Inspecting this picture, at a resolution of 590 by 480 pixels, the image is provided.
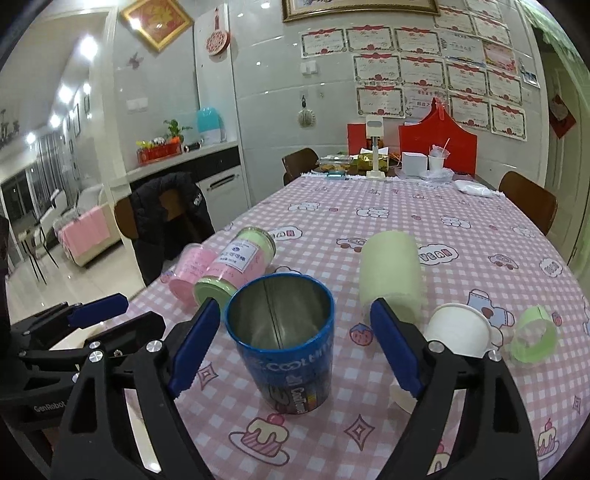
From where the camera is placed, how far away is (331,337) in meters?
0.125

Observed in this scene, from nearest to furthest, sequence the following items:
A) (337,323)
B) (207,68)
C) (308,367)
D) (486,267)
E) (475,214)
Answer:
1. (308,367)
2. (337,323)
3. (486,267)
4. (475,214)
5. (207,68)

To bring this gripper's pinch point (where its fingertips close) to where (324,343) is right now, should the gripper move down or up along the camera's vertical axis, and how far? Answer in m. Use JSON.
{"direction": "down", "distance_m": 0.020}

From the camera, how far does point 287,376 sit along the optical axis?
0.374 ft

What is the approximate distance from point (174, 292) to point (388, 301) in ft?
0.882

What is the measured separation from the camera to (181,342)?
0.075 metres

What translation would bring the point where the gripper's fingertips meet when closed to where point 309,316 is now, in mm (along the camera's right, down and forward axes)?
(10, 17, 26)

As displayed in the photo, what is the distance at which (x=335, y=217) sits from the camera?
20.00 inches

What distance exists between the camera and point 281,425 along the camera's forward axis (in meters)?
0.148

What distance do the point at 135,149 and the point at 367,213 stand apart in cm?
135.7

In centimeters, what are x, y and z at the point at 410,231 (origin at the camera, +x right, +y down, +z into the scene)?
(23.5, -2.0, 41.7)

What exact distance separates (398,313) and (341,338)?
0.070 metres

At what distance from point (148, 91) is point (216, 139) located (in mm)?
632

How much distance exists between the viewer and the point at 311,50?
1.010m

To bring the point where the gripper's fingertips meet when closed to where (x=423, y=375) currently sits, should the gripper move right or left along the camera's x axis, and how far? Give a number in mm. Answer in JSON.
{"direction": "right", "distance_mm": 46}

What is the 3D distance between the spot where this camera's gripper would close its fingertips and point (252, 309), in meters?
0.038

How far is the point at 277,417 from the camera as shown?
15.5cm

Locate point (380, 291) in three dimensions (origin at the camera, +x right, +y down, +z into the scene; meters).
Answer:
(0.081, 0.047, 0.200)

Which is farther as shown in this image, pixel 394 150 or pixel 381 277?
pixel 394 150

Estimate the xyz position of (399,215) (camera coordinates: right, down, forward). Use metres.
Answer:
(0.245, -0.059, 0.485)

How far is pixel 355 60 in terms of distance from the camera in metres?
0.955

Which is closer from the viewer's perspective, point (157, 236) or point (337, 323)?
point (337, 323)

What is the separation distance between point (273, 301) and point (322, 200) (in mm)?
482

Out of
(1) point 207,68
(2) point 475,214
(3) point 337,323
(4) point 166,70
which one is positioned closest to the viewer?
(3) point 337,323

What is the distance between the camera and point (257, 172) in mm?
1580

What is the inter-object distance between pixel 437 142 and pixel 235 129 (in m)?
1.288

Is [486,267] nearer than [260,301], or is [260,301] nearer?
[260,301]
